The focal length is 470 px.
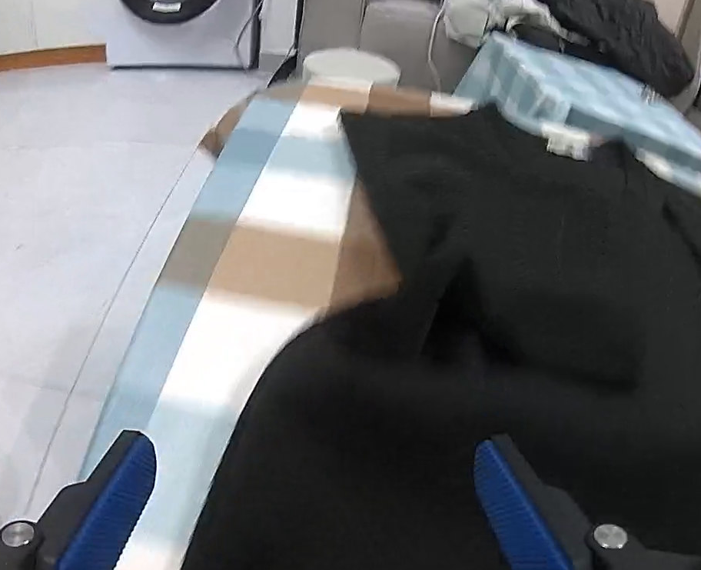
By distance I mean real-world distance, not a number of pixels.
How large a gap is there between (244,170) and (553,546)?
0.337 metres

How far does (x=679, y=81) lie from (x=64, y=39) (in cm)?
256.9

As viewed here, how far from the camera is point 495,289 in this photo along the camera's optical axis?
27.0 centimetres

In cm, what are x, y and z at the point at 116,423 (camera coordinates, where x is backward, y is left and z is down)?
(-19.3, 10.8, 6.4)

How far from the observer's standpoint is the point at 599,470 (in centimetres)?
18.8

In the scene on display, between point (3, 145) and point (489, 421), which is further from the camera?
point (3, 145)

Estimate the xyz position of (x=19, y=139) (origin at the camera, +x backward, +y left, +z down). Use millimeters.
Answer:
(-1287, 1127, -525)

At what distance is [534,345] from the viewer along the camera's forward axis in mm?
246

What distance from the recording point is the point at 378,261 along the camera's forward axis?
0.295m

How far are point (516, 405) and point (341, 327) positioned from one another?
0.089 m

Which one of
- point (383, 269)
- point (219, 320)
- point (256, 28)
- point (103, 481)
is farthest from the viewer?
point (256, 28)

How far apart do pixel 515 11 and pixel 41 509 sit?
174.2cm

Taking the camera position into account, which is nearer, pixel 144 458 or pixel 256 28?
pixel 144 458

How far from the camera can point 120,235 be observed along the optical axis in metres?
1.002

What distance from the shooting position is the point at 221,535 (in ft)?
0.488

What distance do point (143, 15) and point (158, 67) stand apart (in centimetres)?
27.1

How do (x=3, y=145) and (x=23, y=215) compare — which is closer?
(x=23, y=215)

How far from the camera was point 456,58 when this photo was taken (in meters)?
1.440

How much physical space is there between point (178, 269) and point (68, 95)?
70.52 inches

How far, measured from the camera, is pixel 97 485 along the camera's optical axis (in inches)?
3.10

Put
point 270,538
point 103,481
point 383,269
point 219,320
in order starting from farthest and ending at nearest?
1. point 383,269
2. point 219,320
3. point 270,538
4. point 103,481

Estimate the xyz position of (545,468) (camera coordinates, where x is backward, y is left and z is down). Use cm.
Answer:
(-18.7, -8.9, 8.0)

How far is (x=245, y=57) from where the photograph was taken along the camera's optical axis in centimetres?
173.4
